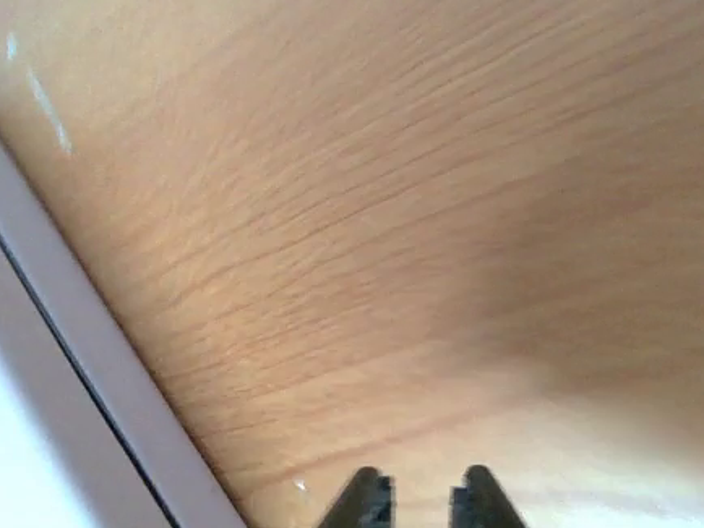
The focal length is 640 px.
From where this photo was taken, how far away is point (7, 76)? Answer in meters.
0.17 meters
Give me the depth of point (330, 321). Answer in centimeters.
13 centimeters
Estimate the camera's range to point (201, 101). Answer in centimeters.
14 centimeters
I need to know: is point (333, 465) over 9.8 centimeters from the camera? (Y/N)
Y
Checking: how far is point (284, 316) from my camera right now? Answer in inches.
5 inches
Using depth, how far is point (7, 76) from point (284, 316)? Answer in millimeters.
102 millimeters
